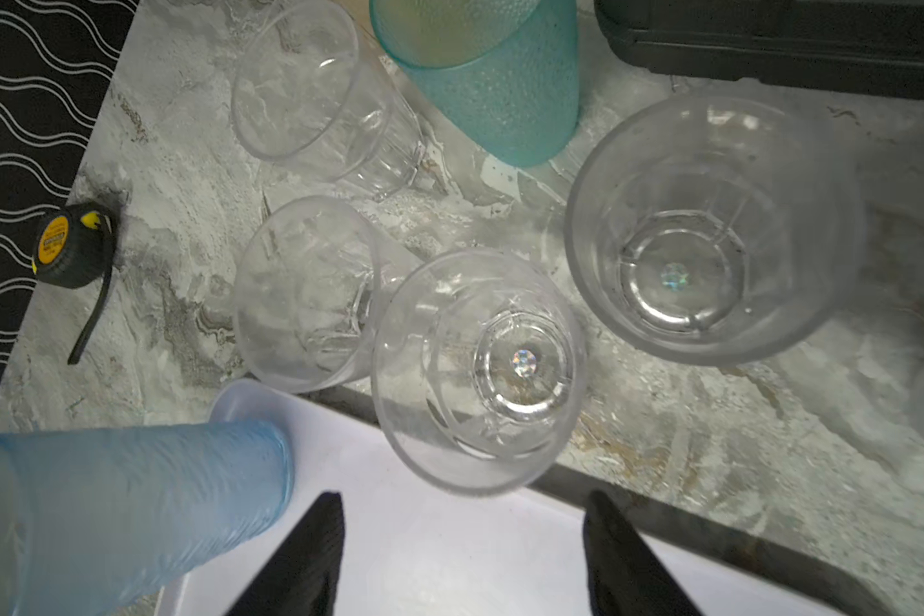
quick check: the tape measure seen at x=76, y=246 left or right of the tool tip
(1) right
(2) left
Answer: 2
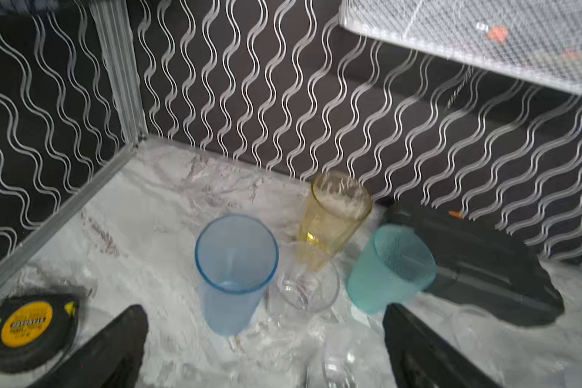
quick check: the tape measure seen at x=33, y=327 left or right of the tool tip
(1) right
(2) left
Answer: 2
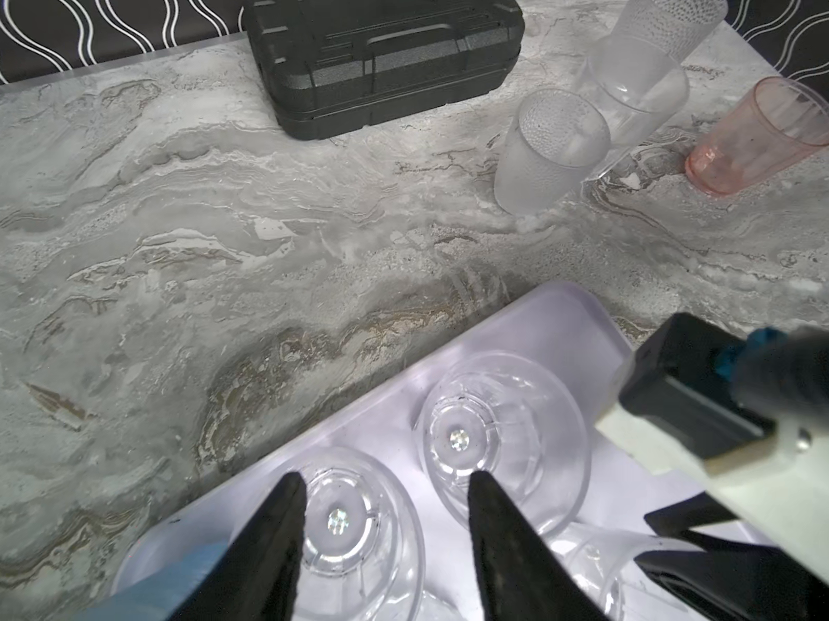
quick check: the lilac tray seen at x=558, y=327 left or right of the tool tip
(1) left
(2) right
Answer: 2
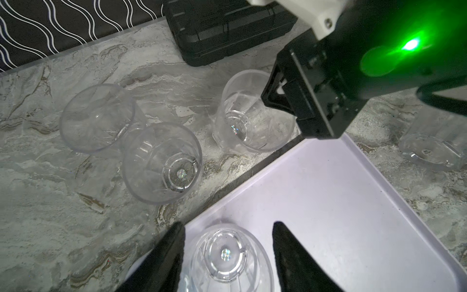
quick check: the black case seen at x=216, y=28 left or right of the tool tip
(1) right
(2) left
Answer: 2
